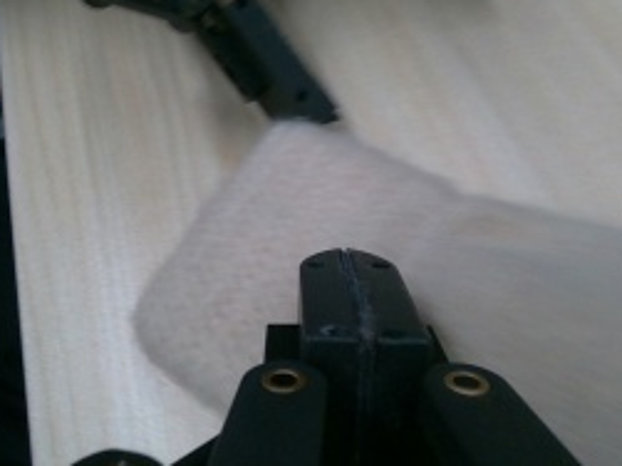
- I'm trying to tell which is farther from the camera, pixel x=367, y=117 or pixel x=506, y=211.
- Pixel x=367, y=117 is further.
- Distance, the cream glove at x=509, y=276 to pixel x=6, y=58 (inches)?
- Looks like 7.8 in.
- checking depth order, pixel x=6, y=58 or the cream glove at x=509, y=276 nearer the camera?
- The cream glove at x=509, y=276 is nearer.
